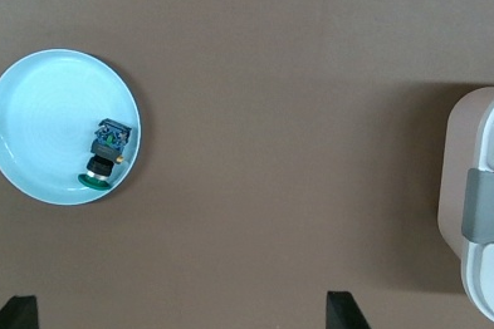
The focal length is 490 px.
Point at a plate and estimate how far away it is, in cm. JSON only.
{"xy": [49, 103], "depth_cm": 58.3}
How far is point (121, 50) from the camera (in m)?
0.57
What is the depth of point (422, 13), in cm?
54.9
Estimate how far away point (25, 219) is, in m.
0.61
